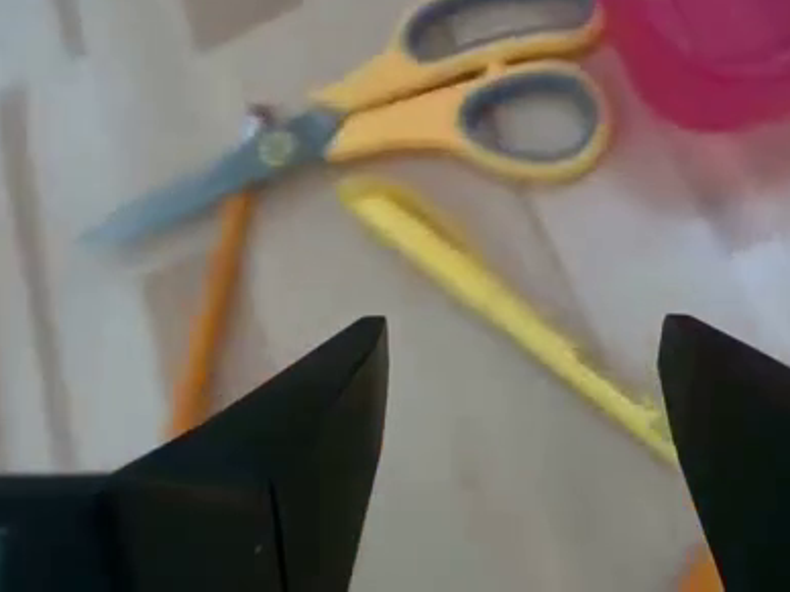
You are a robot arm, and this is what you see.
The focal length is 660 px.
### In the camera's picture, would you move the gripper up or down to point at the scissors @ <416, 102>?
Up

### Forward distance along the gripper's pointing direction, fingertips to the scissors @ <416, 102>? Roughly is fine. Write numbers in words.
Thirteen centimetres

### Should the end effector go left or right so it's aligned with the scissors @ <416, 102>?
Left

